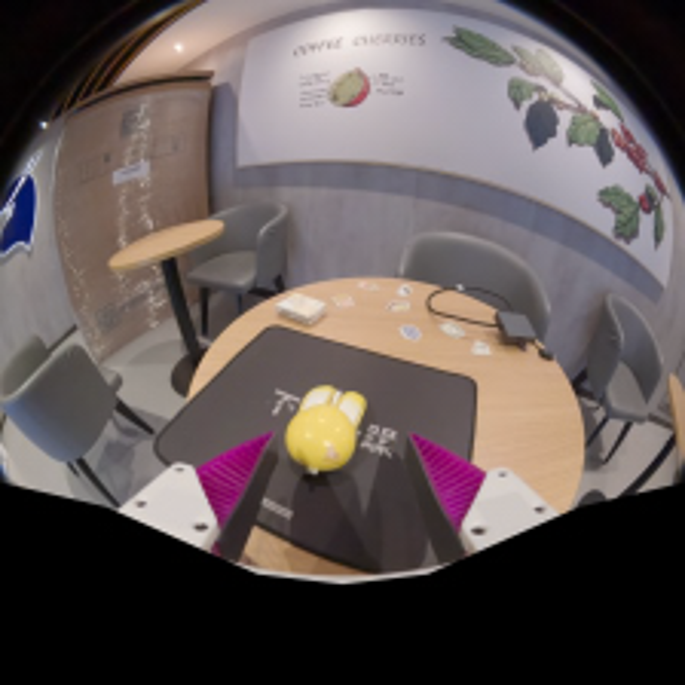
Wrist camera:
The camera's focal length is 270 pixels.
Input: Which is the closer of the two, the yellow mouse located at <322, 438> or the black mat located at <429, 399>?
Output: The yellow mouse.
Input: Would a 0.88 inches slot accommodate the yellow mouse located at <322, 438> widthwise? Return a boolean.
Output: False
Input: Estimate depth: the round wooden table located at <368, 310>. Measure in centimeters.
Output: 44.2 centimeters.
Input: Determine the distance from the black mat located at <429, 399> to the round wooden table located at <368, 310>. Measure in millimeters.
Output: 201 millimeters.
